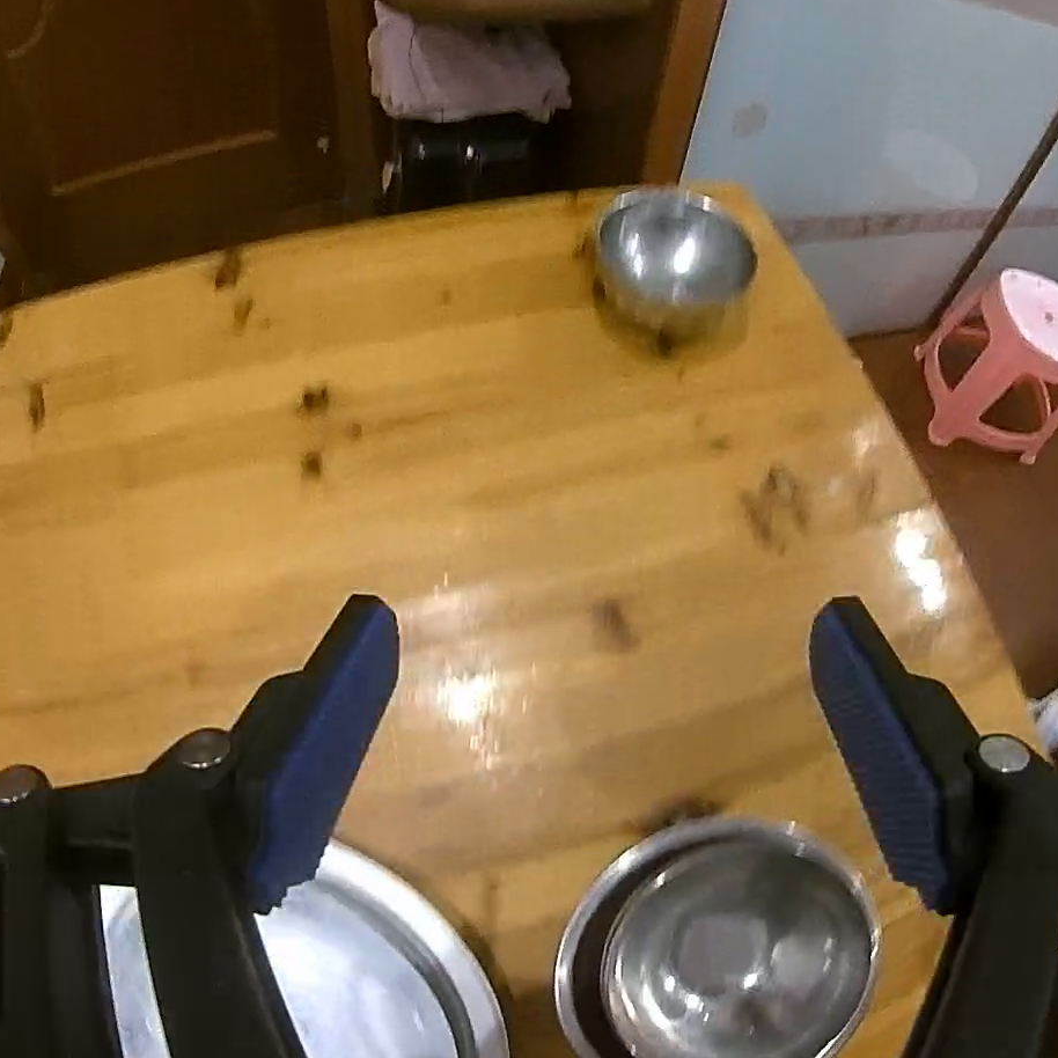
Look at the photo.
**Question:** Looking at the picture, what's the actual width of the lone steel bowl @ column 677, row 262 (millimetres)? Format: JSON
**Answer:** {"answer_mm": 118}

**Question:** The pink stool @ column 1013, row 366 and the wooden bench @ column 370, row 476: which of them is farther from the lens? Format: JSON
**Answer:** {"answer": "pink stool"}

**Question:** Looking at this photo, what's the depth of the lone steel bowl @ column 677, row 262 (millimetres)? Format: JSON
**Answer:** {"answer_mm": 488}

